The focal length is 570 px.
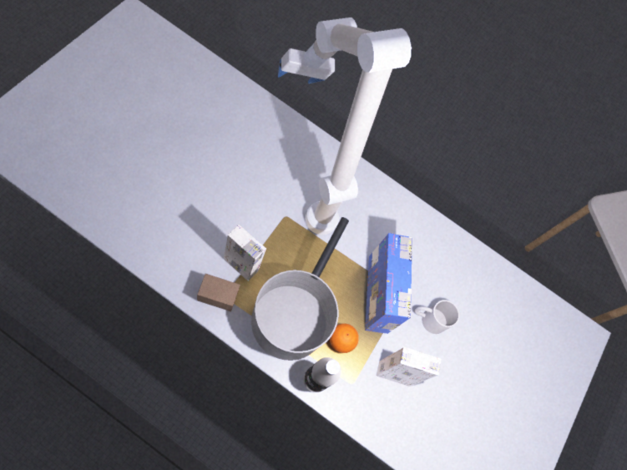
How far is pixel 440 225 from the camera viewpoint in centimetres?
165.8

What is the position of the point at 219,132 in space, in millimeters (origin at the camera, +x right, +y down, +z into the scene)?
(-266, -292, 1628)

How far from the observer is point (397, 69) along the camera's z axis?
8.963 ft

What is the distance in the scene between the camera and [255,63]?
101.39 inches

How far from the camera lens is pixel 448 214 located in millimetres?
2480

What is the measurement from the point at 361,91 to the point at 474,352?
2.630 feet

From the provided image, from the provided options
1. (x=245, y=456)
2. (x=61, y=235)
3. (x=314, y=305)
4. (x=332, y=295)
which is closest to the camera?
(x=332, y=295)

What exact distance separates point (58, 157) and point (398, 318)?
969mm

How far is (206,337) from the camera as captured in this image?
207.0cm

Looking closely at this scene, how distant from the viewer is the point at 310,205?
1.56m

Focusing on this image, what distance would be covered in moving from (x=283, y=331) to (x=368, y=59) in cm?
71.9

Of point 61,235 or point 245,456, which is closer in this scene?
point 245,456

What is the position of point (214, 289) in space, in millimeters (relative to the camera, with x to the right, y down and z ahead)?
(-242, 132, 1396)

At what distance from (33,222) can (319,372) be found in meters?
1.37

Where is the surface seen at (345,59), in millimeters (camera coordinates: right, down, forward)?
(149, -824, 2690)

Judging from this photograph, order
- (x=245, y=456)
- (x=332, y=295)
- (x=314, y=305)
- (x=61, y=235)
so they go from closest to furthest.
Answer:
(x=332, y=295) → (x=314, y=305) → (x=245, y=456) → (x=61, y=235)

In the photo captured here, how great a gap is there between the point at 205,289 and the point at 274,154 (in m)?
0.46

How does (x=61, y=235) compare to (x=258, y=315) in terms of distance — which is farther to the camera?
(x=61, y=235)

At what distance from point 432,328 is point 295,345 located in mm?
360

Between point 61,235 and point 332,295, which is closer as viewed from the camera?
point 332,295

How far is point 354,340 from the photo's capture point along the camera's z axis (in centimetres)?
141.0

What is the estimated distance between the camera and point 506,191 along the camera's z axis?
2589mm

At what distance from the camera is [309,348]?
143.9cm
